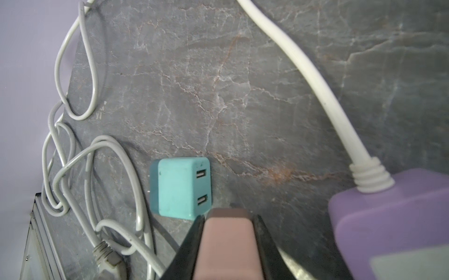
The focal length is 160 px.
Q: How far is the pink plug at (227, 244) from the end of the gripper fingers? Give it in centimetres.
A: 2.8 cm
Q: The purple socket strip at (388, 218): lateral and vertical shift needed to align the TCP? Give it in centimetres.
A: right by 5.8 cm and up by 3.8 cm
